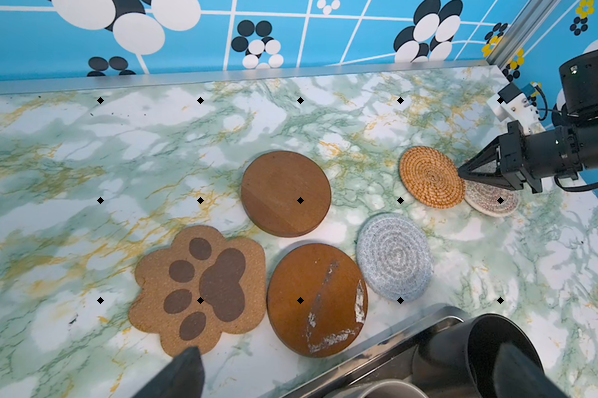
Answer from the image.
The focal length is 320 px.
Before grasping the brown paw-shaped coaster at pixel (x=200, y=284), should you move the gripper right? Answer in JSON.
{"value": false}
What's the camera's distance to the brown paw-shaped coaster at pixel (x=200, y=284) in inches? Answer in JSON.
{"value_in": 12.4}
